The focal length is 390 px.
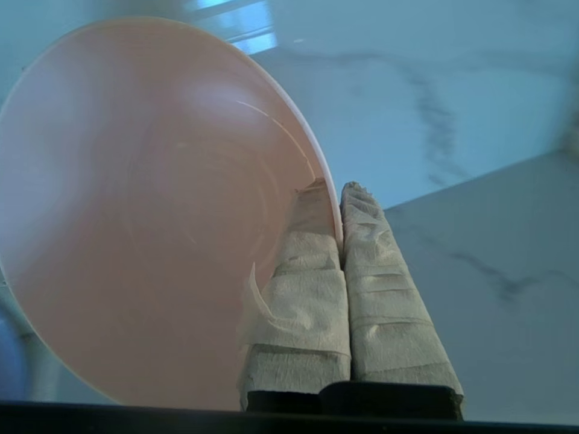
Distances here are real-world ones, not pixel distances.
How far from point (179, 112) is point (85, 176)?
44mm

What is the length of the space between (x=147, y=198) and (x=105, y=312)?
0.049 m

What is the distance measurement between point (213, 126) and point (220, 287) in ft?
0.229

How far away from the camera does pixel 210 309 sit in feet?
0.553

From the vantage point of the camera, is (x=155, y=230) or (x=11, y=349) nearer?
(x=155, y=230)

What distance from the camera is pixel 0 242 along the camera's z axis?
13.3 centimetres

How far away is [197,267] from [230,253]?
1.6 cm

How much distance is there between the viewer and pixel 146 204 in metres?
0.165

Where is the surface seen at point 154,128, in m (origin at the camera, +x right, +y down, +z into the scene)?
(-0.052, -0.034, 0.149)

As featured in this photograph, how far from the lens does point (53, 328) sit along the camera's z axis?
0.462 feet

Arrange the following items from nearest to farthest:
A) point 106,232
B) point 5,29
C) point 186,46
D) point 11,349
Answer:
point 186,46 < point 106,232 < point 5,29 < point 11,349

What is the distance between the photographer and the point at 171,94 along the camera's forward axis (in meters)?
0.139

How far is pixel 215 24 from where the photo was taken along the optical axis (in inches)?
12.28

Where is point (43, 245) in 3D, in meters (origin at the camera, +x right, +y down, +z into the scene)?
(-0.090, 0.011, 0.142)

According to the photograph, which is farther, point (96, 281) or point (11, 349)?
point (11, 349)

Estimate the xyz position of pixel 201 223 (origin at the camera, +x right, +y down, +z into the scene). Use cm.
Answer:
(-3.8, 0.3, 16.8)

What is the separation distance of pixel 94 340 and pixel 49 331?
0.053ft

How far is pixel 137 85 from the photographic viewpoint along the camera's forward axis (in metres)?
0.133

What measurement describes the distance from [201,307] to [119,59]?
0.101 meters

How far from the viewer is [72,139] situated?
0.457 ft

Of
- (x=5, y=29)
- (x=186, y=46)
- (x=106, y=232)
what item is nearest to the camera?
(x=186, y=46)

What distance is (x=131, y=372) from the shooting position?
150mm

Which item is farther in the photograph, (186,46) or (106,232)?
(106,232)
